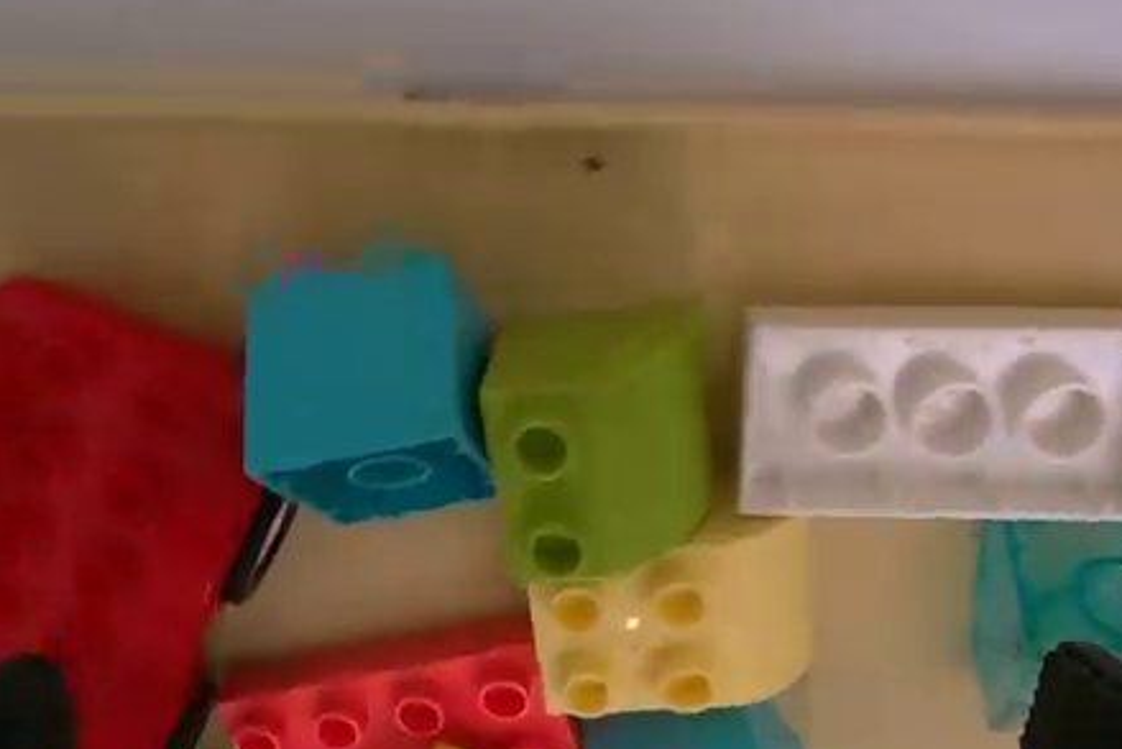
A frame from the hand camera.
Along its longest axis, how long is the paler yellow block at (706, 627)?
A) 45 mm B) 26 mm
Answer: A)
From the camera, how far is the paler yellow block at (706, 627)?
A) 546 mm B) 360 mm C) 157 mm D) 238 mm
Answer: C)
